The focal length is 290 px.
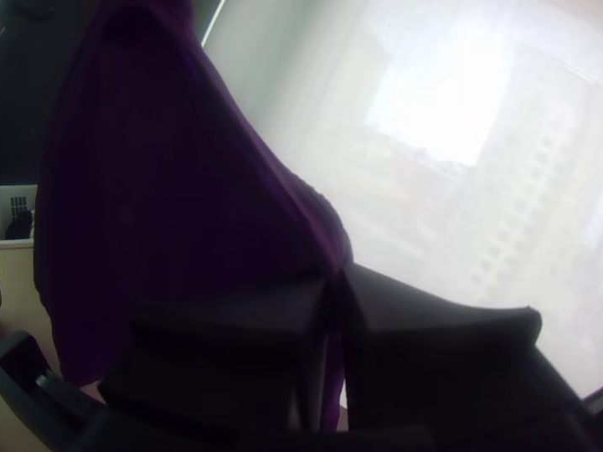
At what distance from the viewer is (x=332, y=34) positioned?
2.193 ft

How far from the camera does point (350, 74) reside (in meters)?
0.660

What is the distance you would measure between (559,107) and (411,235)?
0.460 metres

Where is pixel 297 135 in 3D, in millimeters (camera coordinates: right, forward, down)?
(-14, 784, -255)

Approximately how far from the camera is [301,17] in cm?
71.8

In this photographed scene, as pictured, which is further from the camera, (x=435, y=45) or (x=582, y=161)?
(x=435, y=45)

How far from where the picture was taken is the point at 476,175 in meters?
0.528

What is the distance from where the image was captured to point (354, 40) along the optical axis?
635 millimetres

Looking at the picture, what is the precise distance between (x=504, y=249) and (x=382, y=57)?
54.4 cm

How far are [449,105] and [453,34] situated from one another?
183 mm

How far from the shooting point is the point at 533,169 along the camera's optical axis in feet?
1.461

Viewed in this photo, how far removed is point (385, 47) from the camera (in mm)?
591

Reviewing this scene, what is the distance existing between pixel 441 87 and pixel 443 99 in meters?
0.029

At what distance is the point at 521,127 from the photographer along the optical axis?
444mm

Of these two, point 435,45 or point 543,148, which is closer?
point 543,148

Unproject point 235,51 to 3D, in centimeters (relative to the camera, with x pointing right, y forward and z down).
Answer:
(-26.2, 89.9, -62.8)

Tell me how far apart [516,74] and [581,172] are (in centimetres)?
26.0

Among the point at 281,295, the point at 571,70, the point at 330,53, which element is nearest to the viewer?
the point at 281,295

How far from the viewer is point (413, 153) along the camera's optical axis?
1.984 ft

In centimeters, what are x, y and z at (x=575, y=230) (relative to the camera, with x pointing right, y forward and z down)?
(57.3, 40.2, 3.3)

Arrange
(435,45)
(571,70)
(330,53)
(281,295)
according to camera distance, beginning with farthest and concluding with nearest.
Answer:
(330,53), (435,45), (571,70), (281,295)

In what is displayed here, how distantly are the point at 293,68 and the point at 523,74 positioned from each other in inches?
24.69

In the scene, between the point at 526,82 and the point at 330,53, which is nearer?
the point at 526,82
